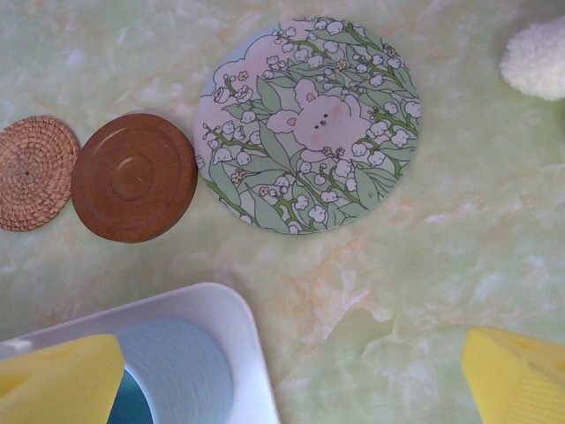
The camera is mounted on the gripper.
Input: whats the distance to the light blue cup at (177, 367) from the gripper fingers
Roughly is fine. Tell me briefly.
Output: Roughly 129 mm.
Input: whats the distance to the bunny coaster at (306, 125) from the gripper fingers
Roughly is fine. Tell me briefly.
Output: Roughly 204 mm.
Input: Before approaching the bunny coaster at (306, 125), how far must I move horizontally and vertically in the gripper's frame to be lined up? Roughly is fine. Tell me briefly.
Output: Shift 15 mm to the right and 21 mm up.
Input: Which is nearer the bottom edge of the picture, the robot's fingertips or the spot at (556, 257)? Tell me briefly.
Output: The robot's fingertips are closer to the bottom edge than the spot at (556, 257).
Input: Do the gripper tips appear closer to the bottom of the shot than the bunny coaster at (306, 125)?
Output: Yes.
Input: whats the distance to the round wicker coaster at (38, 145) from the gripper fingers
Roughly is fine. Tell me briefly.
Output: Roughly 327 mm.
